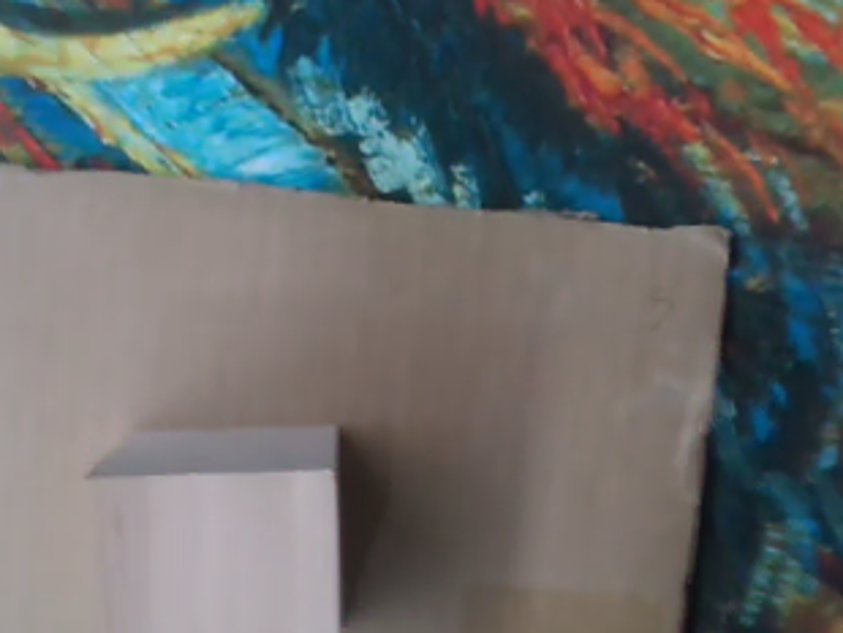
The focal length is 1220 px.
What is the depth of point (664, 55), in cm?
33.8
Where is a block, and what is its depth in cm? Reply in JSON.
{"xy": [218, 569], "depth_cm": 29.1}
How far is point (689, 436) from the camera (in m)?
0.351
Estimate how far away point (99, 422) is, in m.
0.344
